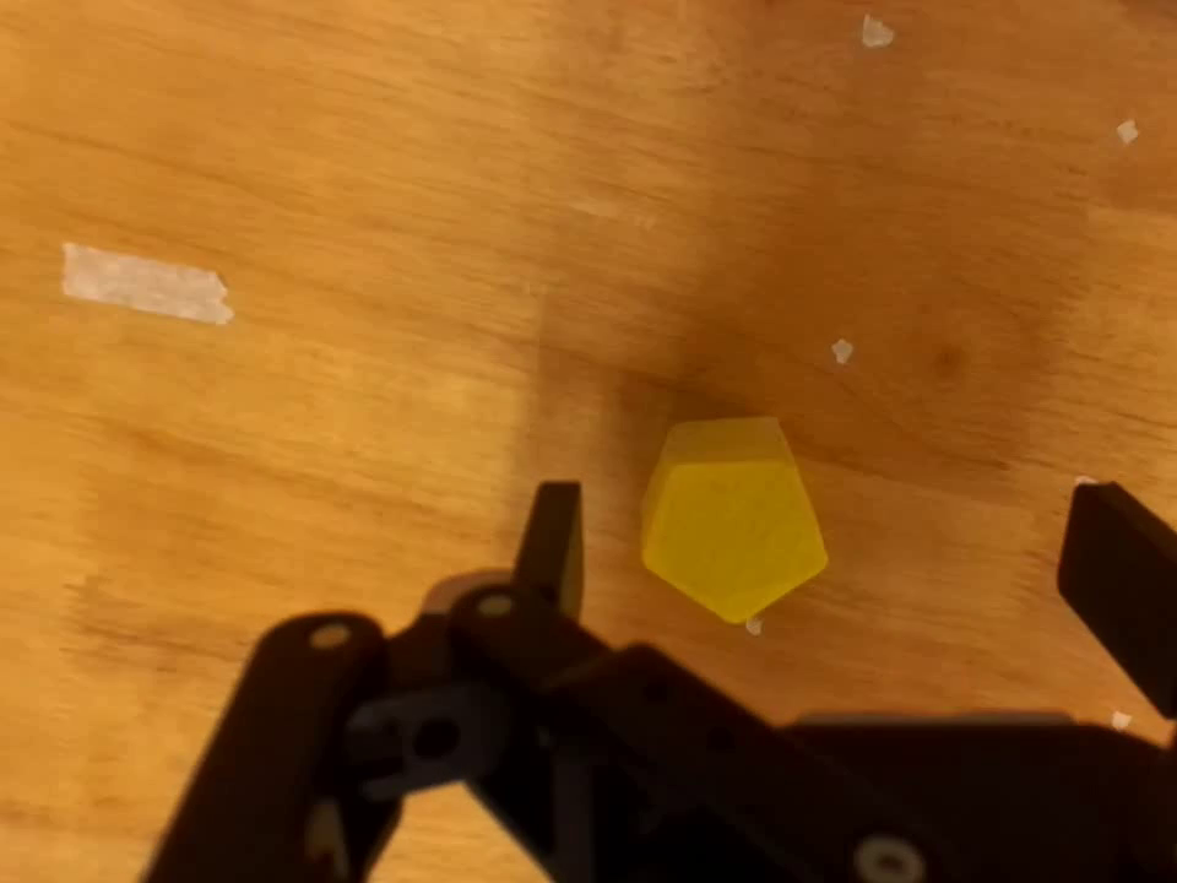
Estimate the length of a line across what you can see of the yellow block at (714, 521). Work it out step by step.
Physical size ≈ 3.6 cm
Edges: (640, 550), (804, 488)
Size in the image = √((804 - 640)² + (550 - 488)²) = 175 px
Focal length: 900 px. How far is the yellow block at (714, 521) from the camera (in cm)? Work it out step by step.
Depth = focal length × physical size / size in the image = 900 × 3.6 / 175 = 18.5 cm
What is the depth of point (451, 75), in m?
0.202
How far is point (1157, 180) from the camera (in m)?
0.203
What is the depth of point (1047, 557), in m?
0.226
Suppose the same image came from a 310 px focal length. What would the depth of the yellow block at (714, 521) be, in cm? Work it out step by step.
Depth = focal length × physical size / size in the image = 310 × 3.6 / 175 = 6.4 cm
